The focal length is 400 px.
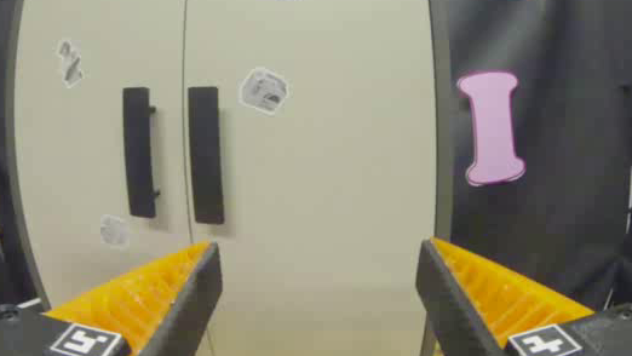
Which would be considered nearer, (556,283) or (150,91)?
(150,91)

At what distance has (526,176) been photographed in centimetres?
92.3

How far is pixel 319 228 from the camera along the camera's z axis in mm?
390

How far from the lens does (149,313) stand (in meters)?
0.105

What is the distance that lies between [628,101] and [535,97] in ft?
1.055

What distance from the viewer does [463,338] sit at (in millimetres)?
102

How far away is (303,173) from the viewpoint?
379 millimetres

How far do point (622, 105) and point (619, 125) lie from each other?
6.7cm

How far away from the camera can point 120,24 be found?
1.182 ft

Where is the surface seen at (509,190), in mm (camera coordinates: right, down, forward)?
(500, 59, 933)

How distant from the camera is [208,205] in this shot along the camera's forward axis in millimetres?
360

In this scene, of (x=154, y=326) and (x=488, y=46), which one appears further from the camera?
(x=488, y=46)

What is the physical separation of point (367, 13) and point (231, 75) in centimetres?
15.2

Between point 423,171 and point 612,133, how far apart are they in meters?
0.895

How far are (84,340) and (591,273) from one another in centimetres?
132.2

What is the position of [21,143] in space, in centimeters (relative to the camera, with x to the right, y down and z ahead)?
(-37.4, -2.6, 39.2)

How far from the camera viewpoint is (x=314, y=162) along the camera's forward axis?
37.6 cm

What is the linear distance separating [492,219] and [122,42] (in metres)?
0.942

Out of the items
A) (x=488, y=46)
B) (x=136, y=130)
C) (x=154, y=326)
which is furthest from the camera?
(x=488, y=46)

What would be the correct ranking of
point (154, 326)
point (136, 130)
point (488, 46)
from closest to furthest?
point (154, 326)
point (136, 130)
point (488, 46)

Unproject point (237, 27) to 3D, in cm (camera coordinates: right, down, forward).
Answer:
(-7.9, -16.8, 35.5)

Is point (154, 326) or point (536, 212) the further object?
point (536, 212)

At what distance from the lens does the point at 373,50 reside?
1.149 ft
